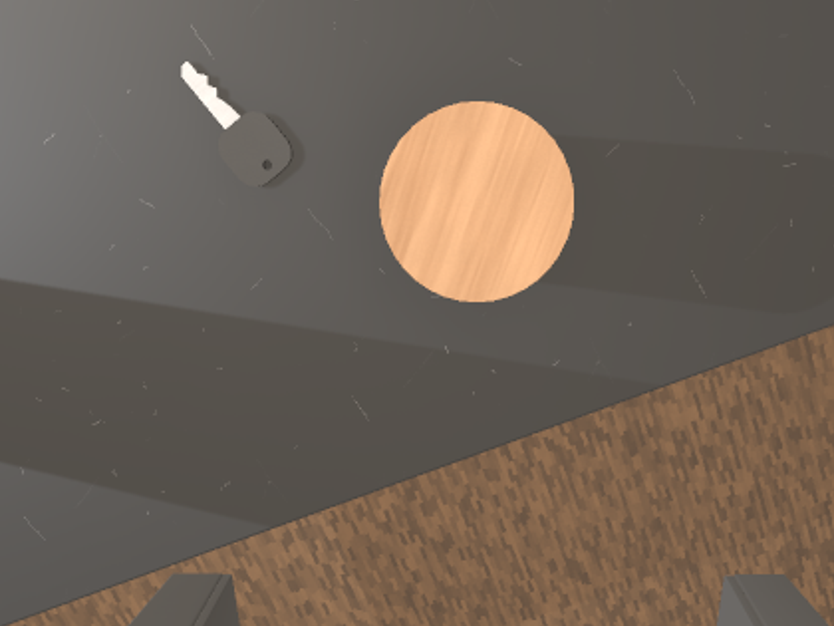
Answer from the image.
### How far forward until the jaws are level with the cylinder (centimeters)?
11.4

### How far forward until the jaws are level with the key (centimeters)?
18.8

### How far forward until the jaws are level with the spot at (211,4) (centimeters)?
19.5

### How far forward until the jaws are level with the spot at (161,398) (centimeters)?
17.8

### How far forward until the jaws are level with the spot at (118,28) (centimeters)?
19.2

